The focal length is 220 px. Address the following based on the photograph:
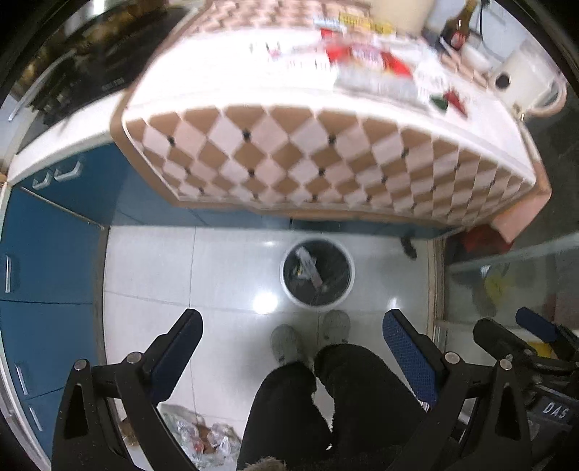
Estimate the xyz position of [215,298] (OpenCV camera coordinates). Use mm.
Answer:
(-325, 218, 885)

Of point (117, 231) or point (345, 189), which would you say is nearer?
point (345, 189)

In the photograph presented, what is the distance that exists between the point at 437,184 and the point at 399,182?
8.1 centimetres

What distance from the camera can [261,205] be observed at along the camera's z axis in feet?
1.499

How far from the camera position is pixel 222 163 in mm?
317

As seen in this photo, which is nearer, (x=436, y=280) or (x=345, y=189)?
(x=345, y=189)

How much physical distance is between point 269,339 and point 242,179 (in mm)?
710

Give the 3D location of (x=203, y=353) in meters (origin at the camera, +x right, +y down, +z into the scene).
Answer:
(-0.390, 0.468, 0.836)

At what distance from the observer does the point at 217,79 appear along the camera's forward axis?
0.726 ft

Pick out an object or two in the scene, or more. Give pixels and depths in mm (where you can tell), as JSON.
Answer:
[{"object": "table", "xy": [289, 159], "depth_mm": 315}, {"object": "white trash bin", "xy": [315, 303], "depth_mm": 704}, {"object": "glass door", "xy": [507, 275]}]

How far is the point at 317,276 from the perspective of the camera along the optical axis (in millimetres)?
810

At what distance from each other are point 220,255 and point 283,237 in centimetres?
28.5

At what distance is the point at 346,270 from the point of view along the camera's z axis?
704mm

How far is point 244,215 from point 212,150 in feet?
1.341

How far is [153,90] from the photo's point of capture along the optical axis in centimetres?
21.6

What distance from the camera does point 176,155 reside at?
0.964 ft

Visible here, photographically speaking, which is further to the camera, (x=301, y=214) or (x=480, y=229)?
(x=480, y=229)

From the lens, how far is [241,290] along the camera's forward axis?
896mm
